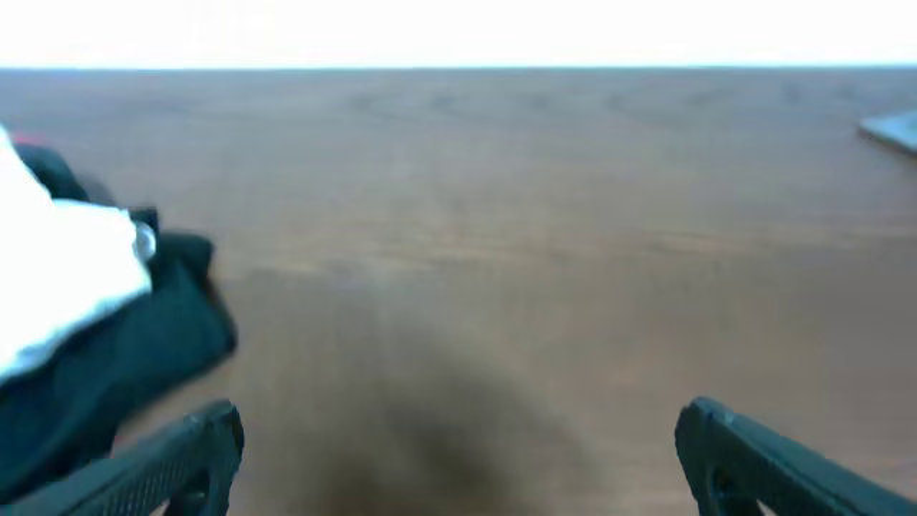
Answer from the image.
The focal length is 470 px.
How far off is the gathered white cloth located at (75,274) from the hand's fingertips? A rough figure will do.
9 in
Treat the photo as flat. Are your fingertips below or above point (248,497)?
above
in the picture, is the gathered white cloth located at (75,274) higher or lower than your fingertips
higher
